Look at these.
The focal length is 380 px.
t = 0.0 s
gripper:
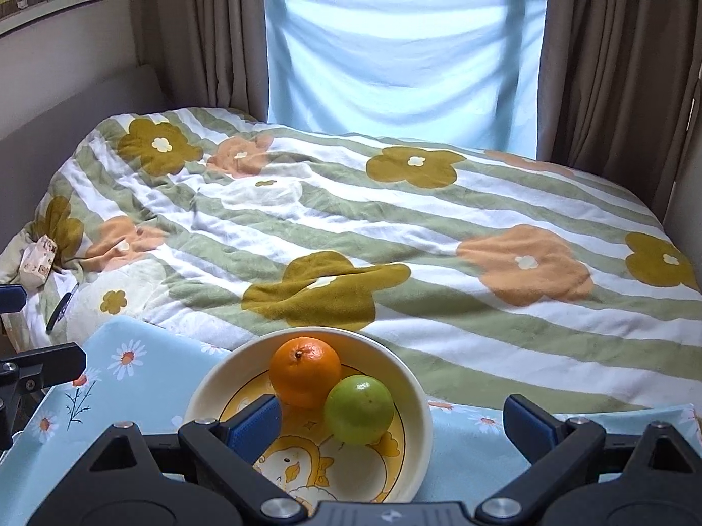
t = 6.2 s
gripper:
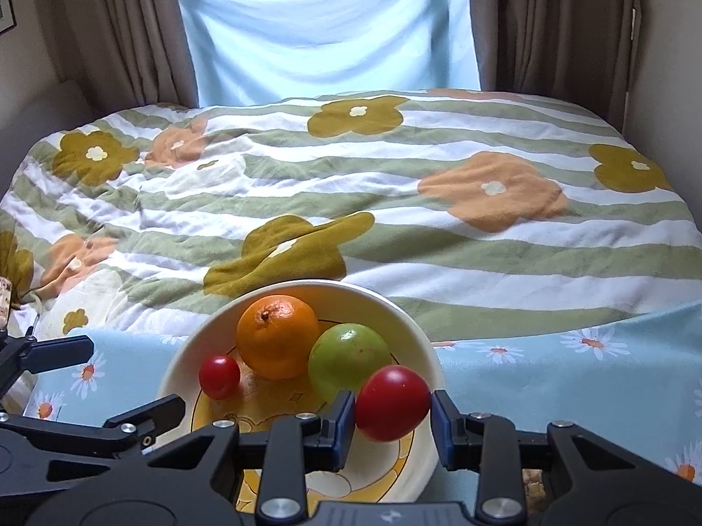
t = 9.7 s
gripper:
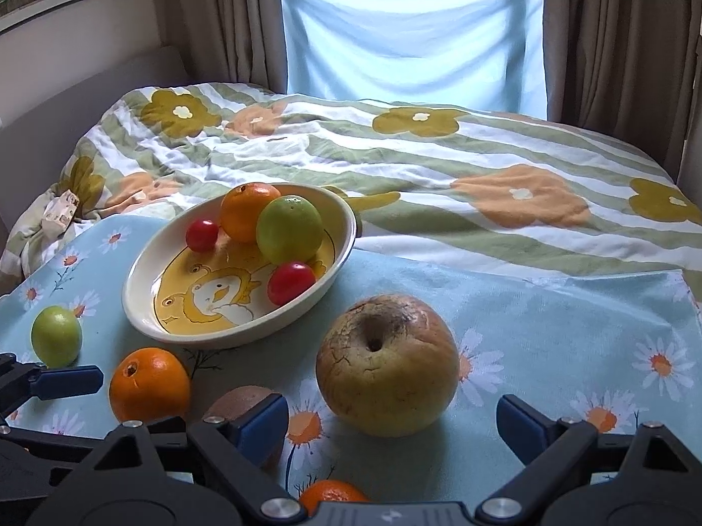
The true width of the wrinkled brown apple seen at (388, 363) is 7 cm.
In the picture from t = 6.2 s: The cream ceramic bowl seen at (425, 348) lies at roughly 24 cm from the camera.
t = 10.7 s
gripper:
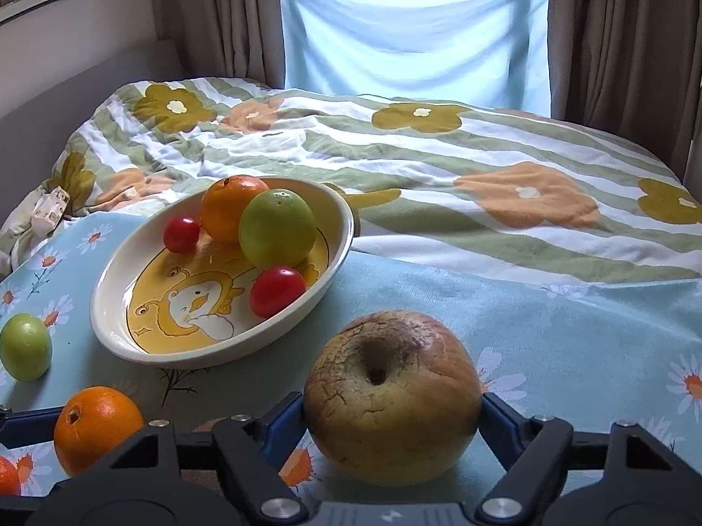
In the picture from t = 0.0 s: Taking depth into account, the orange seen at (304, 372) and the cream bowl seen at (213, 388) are 9 cm apart.
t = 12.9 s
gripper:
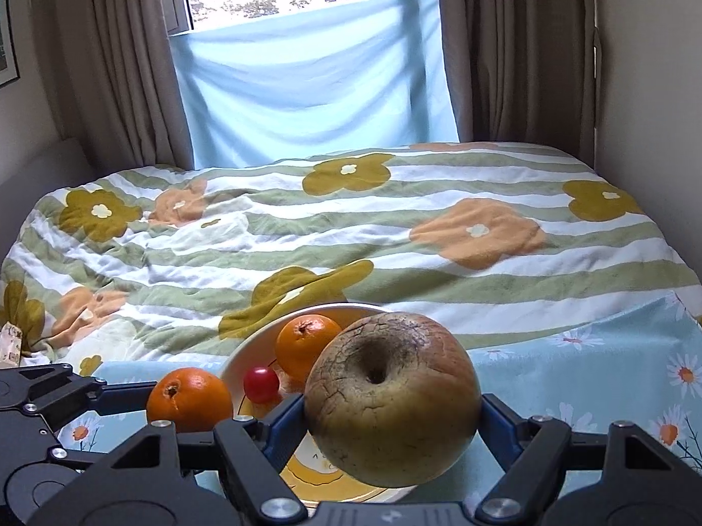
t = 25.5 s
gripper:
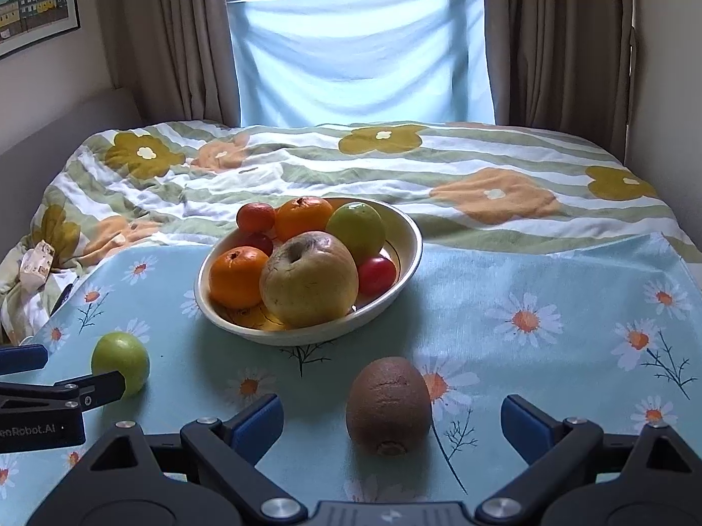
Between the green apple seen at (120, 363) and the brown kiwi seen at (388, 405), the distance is 21 cm.
